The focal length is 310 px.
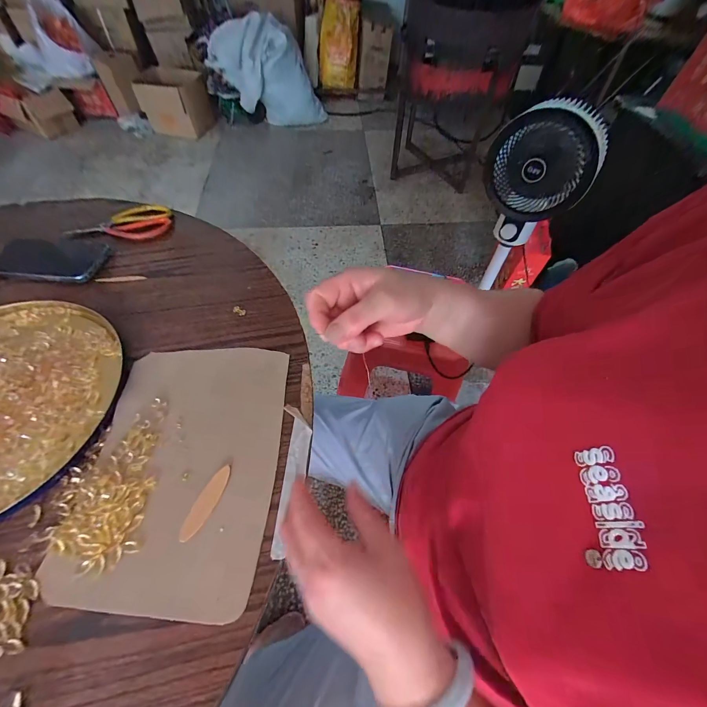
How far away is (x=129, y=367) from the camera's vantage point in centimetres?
38.6

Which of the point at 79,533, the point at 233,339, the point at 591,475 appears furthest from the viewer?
the point at 233,339

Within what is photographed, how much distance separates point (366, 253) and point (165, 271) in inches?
47.02

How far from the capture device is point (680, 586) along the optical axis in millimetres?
134

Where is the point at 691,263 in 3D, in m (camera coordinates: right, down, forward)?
(0.349, -0.093, 0.321)

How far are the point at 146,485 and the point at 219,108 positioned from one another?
1864 mm

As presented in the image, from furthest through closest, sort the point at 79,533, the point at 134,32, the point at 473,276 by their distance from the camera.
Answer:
1. the point at 134,32
2. the point at 473,276
3. the point at 79,533

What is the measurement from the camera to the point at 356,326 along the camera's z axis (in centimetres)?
25.5

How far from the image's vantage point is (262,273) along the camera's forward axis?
1.556 feet

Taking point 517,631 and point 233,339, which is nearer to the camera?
point 517,631

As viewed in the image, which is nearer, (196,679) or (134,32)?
(196,679)

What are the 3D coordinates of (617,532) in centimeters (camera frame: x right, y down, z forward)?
(13.9, 9.4, 16.3)

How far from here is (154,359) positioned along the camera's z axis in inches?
15.38

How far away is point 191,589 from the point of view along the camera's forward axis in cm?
27.0

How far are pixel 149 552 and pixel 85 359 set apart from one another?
244mm

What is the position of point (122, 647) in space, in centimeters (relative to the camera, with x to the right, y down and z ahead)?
(-18.8, 23.8, 25.2)

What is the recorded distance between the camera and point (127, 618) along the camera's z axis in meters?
0.260

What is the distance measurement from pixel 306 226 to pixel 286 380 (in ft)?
4.676

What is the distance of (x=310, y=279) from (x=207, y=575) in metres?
1.284

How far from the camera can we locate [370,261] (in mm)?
1519

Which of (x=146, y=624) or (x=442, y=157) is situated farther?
(x=442, y=157)

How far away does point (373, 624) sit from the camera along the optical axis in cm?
19.8

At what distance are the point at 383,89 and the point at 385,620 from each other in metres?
1.982
